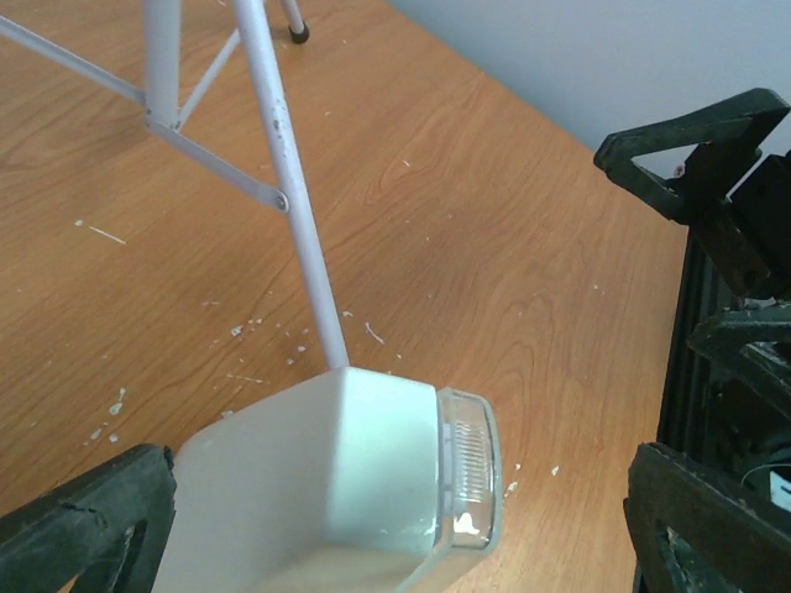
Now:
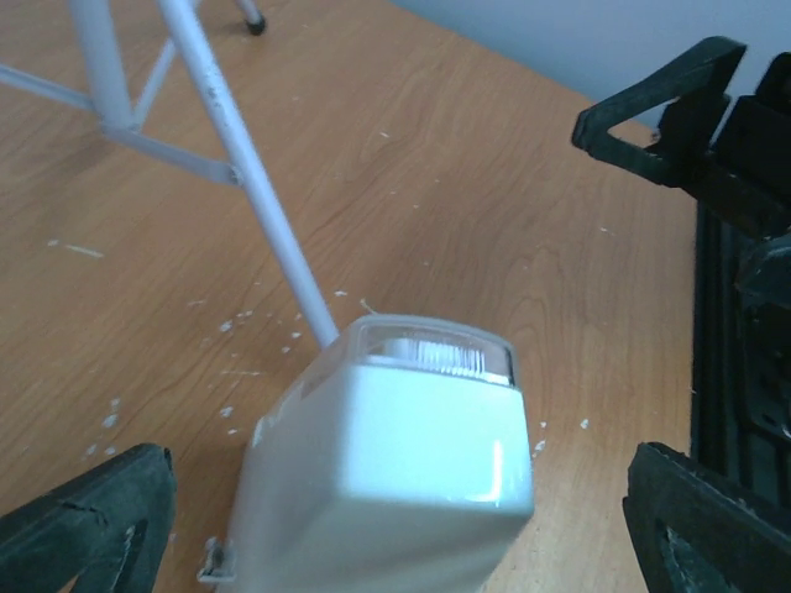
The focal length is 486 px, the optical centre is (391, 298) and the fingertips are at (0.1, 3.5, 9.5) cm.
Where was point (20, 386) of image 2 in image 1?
[33, 362]
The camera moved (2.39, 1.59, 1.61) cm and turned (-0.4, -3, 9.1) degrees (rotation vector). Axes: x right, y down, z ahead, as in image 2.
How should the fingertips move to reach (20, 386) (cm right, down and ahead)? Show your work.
Same point in image 1: (33, 362)
Lens distortion: small
With the camera's turn undone = (33, 362) rotated by (0.4, 3, -9.1) degrees = (85, 408)
Shift in x = 85 - 20 = 65 px
Pixels from centre = 85 - 391 = -306 px
Depth = (focal length * move right - pixels from centre * move ahead) / shift = (486 * 2.39 - (-306) * 1.61) / 65 = (1161.54 - (-492.66)) / 65 = 1654.2 / 65 = 25.4 cm
Right of the camera ≈ -19.7 cm
Down from the camera ≈ 4.7 cm
From the fingertips = (right, down, depth) - fingertips = (-19.7, 4.7, 25.4) - (0.1, 3.5, 9.5) = (-19.8, 1.2, 15.9) cm
Between the fingers? no
